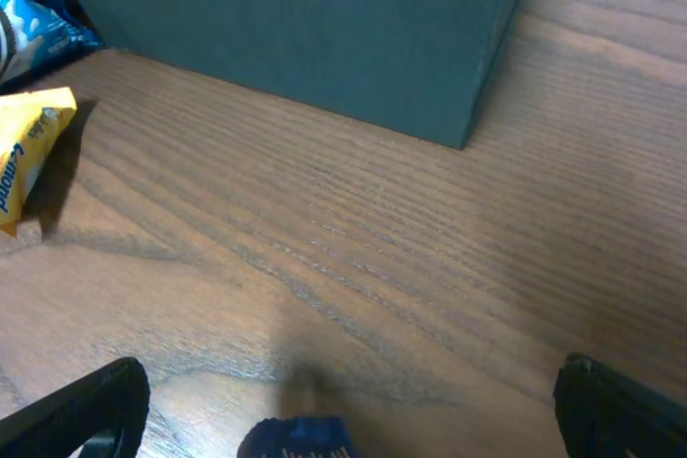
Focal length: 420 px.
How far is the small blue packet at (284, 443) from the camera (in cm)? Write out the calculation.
True size ~ 3.1 cm
Edge pixels: (241, 443), (350, 443)
Size in pixels = 350 - 241 = 109 px
Depth = focal length * true size / size in pixels = 420 * 3.1 / 109 = 11.9 cm
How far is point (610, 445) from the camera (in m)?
0.075
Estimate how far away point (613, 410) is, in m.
0.074
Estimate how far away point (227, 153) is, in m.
0.195
